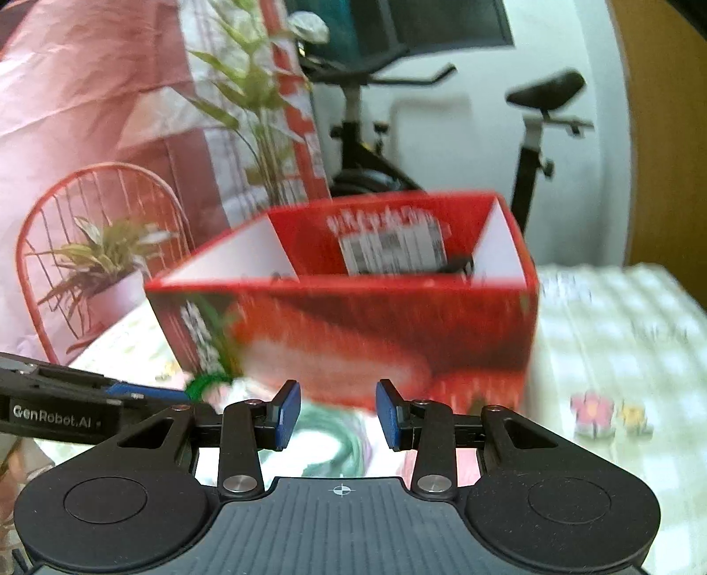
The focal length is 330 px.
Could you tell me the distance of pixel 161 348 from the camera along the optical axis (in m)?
0.420

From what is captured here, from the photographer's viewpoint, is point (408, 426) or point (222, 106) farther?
point (222, 106)

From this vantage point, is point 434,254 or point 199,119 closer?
point 434,254

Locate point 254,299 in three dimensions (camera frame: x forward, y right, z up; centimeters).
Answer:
(21.5, -5.6, 0.6)

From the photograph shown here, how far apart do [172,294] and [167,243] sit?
0.503 m

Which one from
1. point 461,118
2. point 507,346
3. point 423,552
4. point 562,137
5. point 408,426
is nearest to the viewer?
point 423,552

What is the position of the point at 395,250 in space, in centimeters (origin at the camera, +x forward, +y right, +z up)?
(39.6, 7.0, 7.2)

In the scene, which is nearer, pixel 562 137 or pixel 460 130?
pixel 562 137

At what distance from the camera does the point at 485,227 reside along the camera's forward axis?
34.0 centimetres

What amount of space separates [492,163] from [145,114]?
3.625 feet

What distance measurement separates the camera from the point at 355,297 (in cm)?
18.5

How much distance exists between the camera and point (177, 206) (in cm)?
66.7

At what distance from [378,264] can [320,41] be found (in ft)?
4.569

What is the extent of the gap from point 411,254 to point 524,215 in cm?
64.4

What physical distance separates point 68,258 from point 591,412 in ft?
2.646

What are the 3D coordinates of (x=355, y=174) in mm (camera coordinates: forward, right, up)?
(1065, 59, 461)

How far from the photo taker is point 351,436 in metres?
0.205

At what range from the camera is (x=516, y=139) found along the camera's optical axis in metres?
0.928

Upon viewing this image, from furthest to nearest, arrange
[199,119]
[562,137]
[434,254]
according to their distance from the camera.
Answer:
1. [562,137]
2. [199,119]
3. [434,254]

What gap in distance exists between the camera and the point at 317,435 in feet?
0.711

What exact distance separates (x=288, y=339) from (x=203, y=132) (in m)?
0.695

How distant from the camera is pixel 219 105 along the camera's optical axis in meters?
0.679

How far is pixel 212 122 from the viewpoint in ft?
2.228
